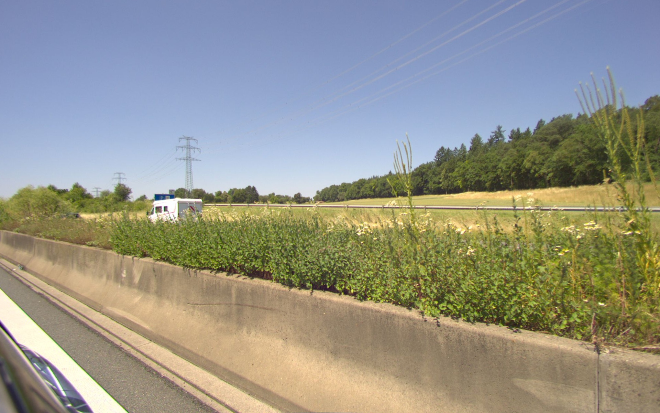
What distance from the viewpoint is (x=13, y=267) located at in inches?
387

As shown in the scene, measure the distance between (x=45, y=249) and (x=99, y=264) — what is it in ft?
13.3

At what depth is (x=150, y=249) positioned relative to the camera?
4.72 metres

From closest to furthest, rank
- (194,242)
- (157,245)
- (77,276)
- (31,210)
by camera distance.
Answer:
1. (194,242)
2. (157,245)
3. (77,276)
4. (31,210)

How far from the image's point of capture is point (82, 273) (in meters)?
6.18

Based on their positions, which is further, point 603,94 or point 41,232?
point 41,232

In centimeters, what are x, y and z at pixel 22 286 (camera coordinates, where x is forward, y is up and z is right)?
(696, -160, -614)

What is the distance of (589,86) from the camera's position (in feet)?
8.15

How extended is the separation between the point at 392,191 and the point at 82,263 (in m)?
5.98

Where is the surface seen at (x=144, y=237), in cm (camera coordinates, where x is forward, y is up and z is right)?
(476, -44, -251)

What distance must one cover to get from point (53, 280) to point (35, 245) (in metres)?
2.96

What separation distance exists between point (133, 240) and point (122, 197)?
2885 inches

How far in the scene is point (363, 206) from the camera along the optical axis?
31.8 m

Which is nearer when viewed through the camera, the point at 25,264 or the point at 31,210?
the point at 25,264

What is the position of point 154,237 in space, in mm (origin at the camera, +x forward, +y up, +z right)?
(4626, -421, -2298)

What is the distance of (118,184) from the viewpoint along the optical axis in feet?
224

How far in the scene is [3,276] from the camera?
327 inches

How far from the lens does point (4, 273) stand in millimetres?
8746

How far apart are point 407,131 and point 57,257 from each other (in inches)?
317

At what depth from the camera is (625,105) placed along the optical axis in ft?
7.64

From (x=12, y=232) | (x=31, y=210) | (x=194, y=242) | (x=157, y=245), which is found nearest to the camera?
(x=194, y=242)

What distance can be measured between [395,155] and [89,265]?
5742 mm

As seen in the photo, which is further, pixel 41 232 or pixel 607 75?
pixel 41 232
